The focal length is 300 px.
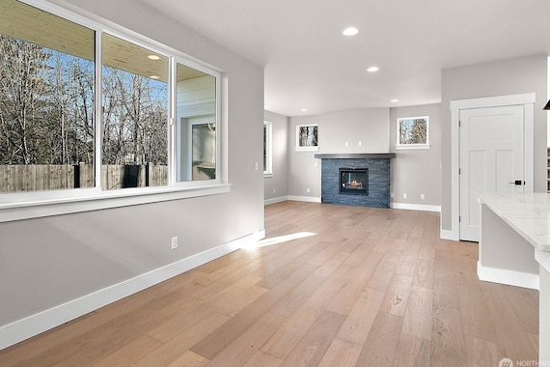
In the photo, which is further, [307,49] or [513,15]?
[307,49]

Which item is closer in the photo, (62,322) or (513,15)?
(62,322)

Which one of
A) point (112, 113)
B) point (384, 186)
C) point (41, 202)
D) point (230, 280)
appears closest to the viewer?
point (41, 202)

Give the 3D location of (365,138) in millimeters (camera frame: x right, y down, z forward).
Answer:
(2444, -1229, 8143)

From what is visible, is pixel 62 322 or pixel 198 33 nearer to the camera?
pixel 62 322

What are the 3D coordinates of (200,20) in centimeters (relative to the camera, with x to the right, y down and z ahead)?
(-77, -168, 297)

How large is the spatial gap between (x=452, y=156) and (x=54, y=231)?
16.5ft

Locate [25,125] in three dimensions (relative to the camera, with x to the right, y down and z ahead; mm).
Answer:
(-1722, -403, 1951)

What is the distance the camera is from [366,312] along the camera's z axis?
238 centimetres

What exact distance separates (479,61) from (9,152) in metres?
5.47

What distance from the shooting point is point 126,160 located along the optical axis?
2.66 meters

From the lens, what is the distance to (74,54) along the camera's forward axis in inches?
87.4

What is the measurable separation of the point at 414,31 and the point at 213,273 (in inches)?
136

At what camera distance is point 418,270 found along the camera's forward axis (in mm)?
3351

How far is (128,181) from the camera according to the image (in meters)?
2.68

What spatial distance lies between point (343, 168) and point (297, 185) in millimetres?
1621

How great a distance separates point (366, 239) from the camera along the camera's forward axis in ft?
15.5

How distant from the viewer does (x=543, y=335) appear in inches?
46.7

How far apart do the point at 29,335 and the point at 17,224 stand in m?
0.75

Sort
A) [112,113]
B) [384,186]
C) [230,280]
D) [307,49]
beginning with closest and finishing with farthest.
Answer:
[112,113], [230,280], [307,49], [384,186]

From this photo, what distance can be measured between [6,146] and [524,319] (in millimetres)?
3867

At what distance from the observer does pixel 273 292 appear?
273 centimetres

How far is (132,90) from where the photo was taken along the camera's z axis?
2.70 m
